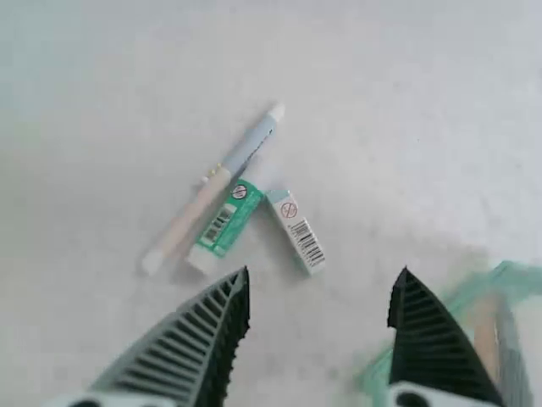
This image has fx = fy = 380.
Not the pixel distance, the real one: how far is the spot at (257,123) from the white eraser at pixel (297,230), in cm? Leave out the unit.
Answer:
7.8
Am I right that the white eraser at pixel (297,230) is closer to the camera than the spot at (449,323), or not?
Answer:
No
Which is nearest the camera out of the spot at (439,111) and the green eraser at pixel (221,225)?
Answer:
green eraser at pixel (221,225)
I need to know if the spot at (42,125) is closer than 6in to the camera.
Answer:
No
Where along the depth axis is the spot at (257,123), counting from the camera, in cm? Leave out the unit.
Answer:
25.7
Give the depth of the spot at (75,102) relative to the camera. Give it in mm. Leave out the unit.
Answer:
249
